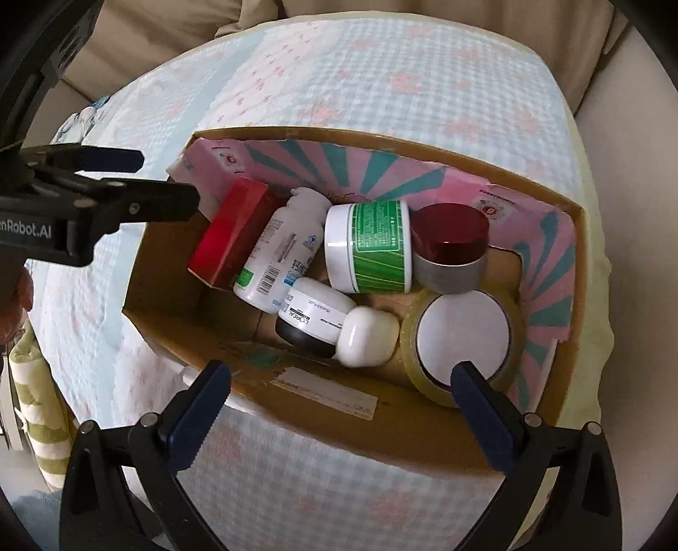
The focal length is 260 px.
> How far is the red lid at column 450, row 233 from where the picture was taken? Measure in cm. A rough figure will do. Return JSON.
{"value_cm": 14}
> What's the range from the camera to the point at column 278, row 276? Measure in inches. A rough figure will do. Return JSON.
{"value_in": 8}
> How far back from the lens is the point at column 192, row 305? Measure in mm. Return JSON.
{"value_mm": 233}
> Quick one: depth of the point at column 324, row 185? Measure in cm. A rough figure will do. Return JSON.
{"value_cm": 20}
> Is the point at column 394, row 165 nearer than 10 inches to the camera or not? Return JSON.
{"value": true}
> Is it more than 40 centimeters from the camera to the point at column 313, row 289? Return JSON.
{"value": false}
